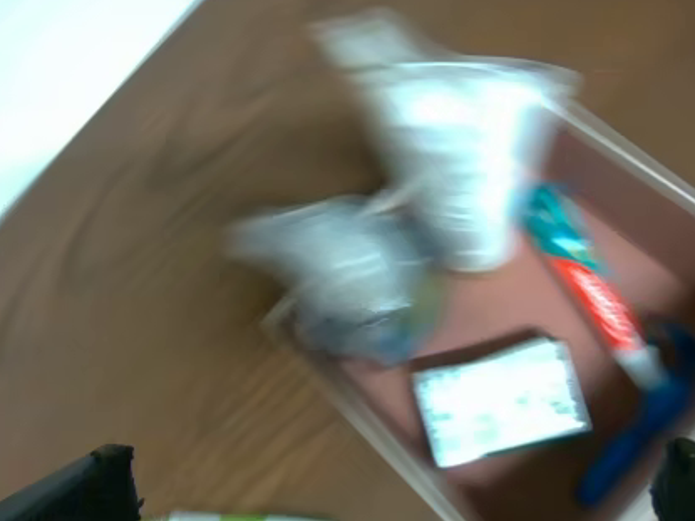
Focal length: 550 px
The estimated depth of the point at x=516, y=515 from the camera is 0.31 m.
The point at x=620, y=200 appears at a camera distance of 0.31 m.
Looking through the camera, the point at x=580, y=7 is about 0.40 m away.
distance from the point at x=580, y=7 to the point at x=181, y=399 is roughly 0.41 m
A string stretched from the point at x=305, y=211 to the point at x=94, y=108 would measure 0.36 m.
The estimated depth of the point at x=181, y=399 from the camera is 0.40 m.
